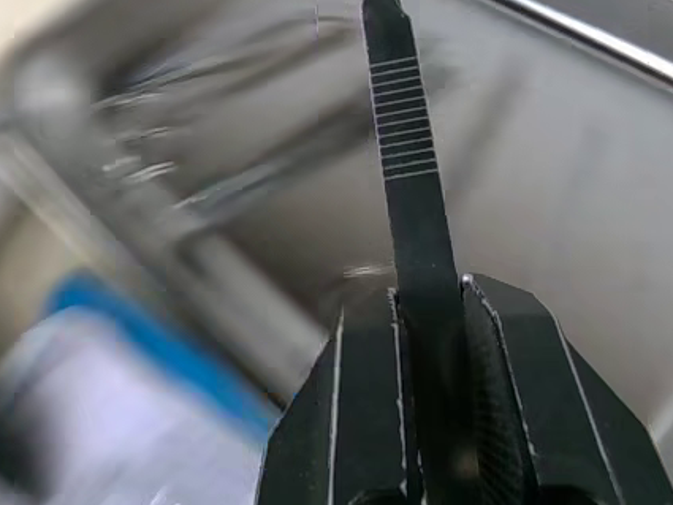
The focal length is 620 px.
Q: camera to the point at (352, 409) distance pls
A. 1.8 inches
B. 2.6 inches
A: B
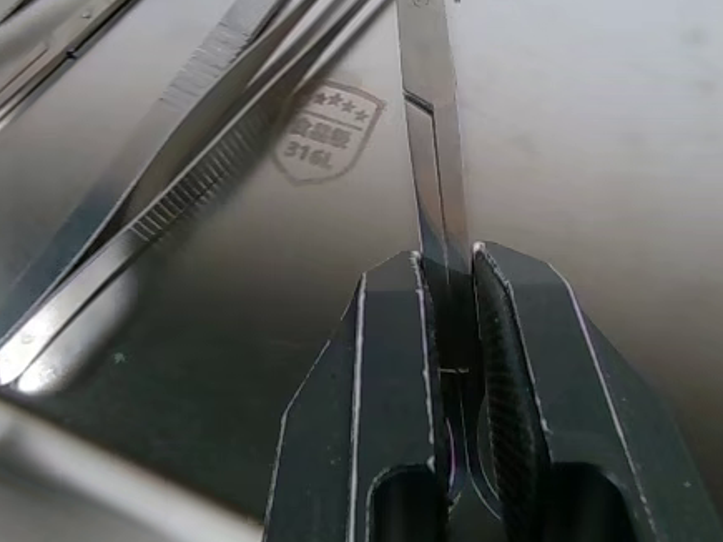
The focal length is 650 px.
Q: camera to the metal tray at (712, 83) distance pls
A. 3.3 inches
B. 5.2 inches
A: B
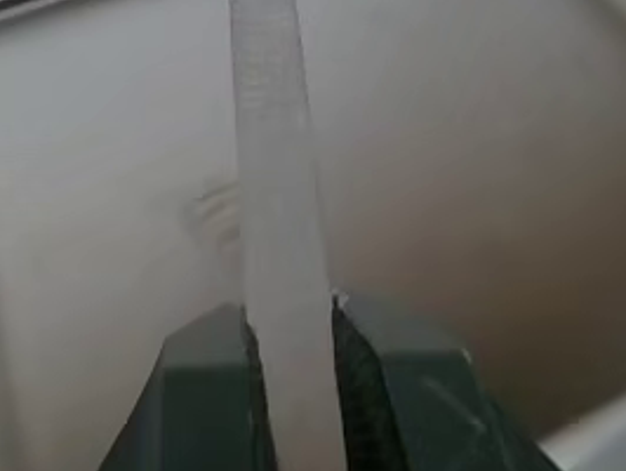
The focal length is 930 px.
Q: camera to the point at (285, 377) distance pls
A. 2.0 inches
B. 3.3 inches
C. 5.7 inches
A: B
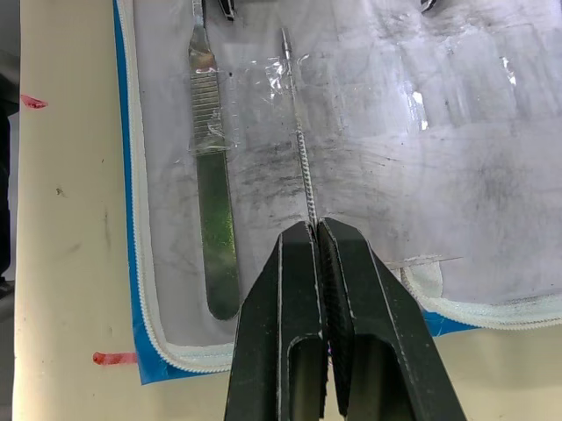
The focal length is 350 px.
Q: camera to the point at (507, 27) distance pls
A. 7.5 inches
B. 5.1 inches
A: B
